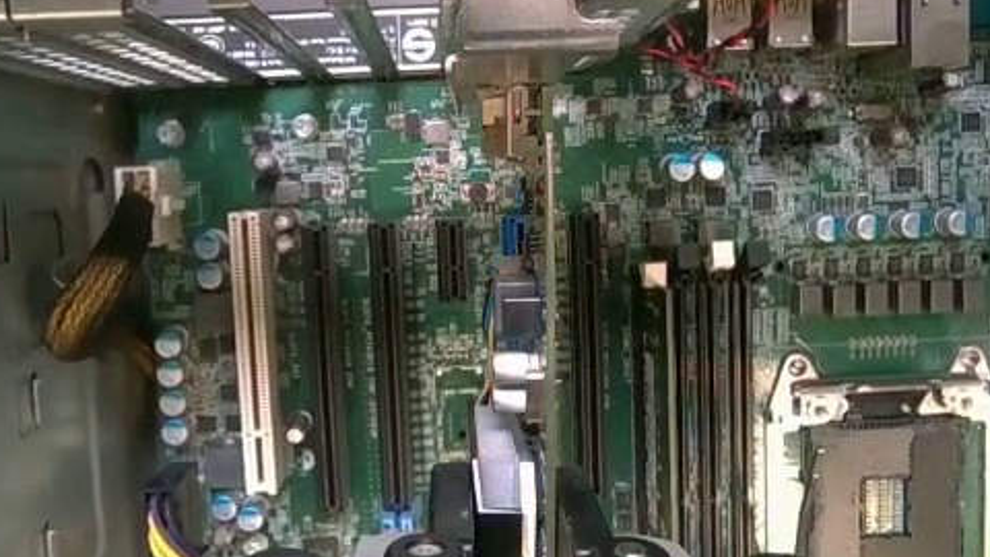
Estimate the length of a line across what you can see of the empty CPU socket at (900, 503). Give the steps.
Actual size ≈ 4.9 cm
Opposite edges: (806, 500), (957, 505)
Size in pixels = √((957 - 806)² + (505 - 500)²) = 151 px
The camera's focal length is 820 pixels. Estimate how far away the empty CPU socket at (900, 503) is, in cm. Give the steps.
Distance from the camera = focal length · actual size / size in pixels = 820 · 4.9 / 151 = 26.6 cm
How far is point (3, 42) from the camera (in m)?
0.16
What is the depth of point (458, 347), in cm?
25.6
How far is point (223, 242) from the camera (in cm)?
25.1
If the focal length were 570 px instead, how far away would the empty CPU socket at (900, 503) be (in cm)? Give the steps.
Distance from the camera = focal length · actual size / size in pixels = 570 · 4.9 / 151 = 18.5 cm
